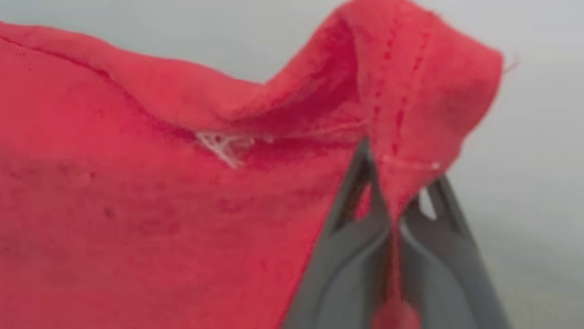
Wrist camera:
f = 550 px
Between pixel <532, 158> and pixel <582, 317>, the more distant from the lens is pixel <532, 158>.
In camera coordinates, pixel <563, 272> has a depth of 22 inches.
By my estimate, pixel <563, 250> is 22 inches from the camera.
The distance from the camera to pixel <227, 44> exceeds that to pixel <543, 46> by 8 inches.
